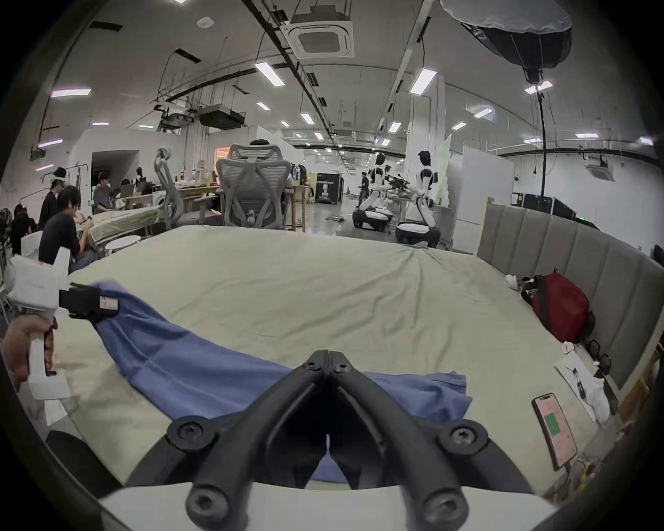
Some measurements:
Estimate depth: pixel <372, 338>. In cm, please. 35.1 cm
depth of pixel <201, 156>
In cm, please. 565.3 cm
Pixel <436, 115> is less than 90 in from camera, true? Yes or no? no
